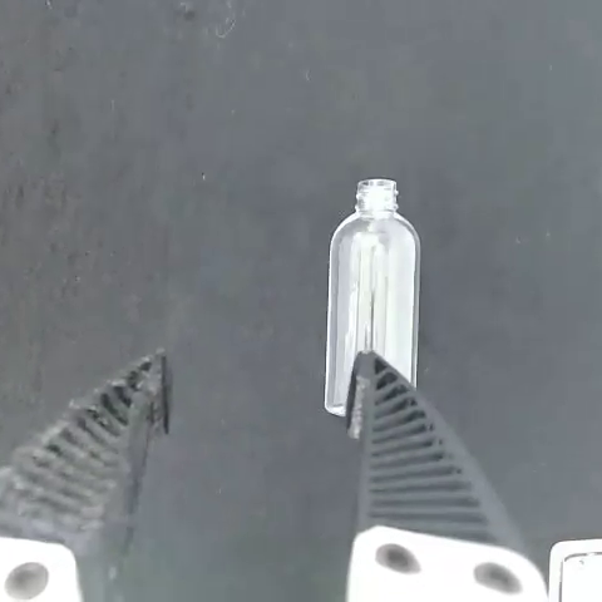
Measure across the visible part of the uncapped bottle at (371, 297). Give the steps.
Real size: about 4.1 cm
Edge pixels: (329, 296), (418, 299)
Size in the image = sqrt((418 - 329)^2 + (299 - 296)^2) = 89 px
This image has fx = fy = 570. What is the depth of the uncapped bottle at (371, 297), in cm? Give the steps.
Distance from the camera = focal length * real size / size in the image = 570 * 4.1 / 89 = 26.3 cm
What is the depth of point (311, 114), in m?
0.29
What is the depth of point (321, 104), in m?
0.29
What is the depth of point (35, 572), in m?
0.08
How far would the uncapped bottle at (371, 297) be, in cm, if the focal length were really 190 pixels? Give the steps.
Distance from the camera = focal length * real size / size in the image = 190 * 4.1 / 89 = 8.8 cm
